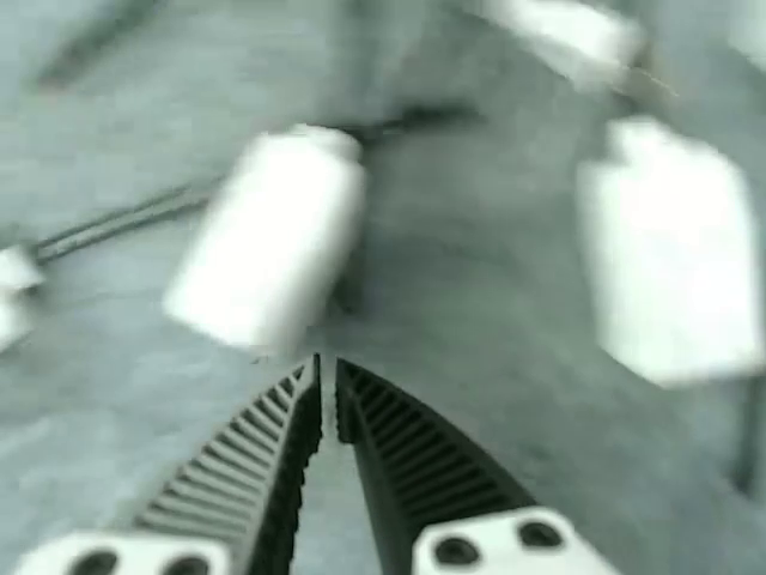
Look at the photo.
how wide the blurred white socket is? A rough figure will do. 0.04 m.
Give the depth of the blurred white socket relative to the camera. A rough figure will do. 0.12 m.
